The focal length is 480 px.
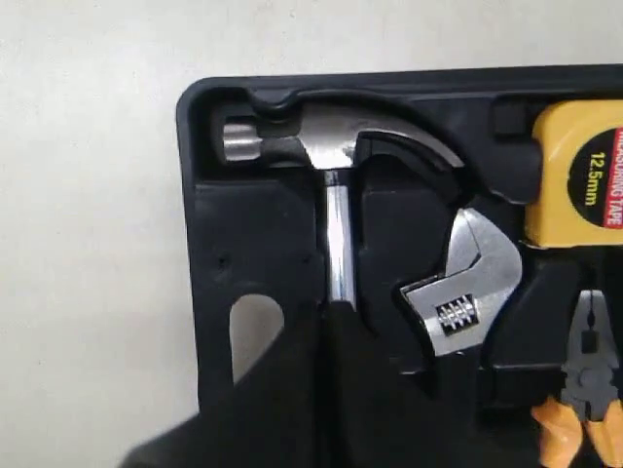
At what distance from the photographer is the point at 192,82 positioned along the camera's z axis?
0.207m

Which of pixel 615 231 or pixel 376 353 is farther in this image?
pixel 615 231

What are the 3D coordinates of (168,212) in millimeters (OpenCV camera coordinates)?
(-64, -1, 217)

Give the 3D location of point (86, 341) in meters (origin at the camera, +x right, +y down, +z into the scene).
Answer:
(-0.105, 0.059, 0.225)

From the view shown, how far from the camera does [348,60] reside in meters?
0.205

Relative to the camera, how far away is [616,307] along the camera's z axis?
0.206 meters

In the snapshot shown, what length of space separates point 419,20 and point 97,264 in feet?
0.581

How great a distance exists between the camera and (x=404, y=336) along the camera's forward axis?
204 millimetres

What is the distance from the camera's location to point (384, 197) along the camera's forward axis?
195mm

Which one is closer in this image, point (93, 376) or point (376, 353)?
point (376, 353)

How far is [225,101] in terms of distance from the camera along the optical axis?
19.2 centimetres

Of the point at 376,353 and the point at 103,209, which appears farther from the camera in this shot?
the point at 103,209

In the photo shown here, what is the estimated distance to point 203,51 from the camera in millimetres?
205

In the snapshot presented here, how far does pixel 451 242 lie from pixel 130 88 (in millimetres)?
151

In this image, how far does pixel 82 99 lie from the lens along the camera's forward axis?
210mm

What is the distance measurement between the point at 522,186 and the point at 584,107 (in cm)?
3.7

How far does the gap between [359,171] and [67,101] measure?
5.12 inches

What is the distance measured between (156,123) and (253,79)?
5.4cm

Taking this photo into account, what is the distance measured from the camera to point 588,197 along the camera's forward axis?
0.622 feet

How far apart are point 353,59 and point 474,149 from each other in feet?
0.207

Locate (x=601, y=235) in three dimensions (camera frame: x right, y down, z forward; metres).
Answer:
(0.116, 0.008, 0.193)
